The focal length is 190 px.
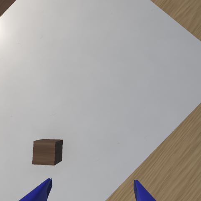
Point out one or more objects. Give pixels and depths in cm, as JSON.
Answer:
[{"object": "block", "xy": [47, 152], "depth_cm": 28.6}]

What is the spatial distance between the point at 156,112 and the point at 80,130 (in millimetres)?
126

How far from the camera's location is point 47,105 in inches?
12.96

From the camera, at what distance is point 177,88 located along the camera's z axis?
304 millimetres

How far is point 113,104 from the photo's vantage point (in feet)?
1.033

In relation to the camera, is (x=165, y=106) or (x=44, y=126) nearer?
(x=165, y=106)

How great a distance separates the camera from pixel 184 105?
0.300m

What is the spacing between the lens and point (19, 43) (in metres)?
0.348

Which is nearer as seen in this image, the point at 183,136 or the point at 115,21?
the point at 183,136

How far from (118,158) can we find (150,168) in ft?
0.170

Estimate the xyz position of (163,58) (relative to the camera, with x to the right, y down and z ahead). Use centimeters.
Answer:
(10.3, -6.8, 31.2)

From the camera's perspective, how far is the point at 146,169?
0.300 meters

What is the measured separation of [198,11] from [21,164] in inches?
15.24

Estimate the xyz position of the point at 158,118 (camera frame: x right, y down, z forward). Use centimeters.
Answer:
(9.2, 2.7, 30.3)

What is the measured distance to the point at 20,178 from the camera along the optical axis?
1.057 feet

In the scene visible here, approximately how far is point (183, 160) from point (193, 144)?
2.9 centimetres

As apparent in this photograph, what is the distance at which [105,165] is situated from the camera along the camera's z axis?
0.306 metres
